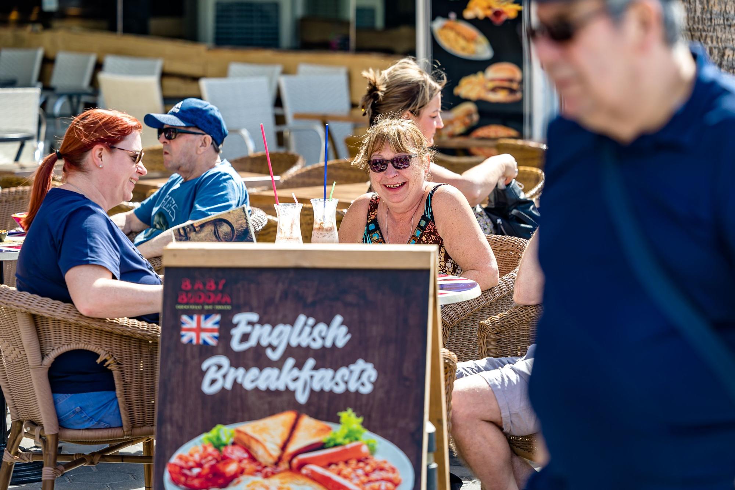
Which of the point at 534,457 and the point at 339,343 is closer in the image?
the point at 339,343

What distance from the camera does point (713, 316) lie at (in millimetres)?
2100

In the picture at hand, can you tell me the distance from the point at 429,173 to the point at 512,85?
7948 mm

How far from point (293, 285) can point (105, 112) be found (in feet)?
5.86

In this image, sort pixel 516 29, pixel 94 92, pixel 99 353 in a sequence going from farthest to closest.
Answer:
1. pixel 94 92
2. pixel 516 29
3. pixel 99 353

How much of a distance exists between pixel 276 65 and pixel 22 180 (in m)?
9.55

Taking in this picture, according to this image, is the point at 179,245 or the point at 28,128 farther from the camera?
the point at 28,128

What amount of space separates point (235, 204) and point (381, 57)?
41.4 feet

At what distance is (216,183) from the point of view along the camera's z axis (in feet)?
23.8

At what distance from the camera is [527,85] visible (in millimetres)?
14477

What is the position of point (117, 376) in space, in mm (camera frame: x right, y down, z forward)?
(-672, 354, 4695)

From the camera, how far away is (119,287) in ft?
14.9

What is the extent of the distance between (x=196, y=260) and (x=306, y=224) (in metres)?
4.54

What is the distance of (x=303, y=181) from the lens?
33.2 feet

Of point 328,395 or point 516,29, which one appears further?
point 516,29

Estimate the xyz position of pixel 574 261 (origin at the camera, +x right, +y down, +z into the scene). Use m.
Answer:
(0.26, 0.02, 2.23)

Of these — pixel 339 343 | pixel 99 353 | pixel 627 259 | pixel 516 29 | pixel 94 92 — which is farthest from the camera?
pixel 94 92

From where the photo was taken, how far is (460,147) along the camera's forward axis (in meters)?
15.7

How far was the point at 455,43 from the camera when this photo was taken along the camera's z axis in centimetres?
1472

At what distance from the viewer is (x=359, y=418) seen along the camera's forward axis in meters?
3.60

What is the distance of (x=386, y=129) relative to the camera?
5785 mm

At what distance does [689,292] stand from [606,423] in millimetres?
212

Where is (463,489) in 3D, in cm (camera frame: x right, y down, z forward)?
(33, 84, 604)
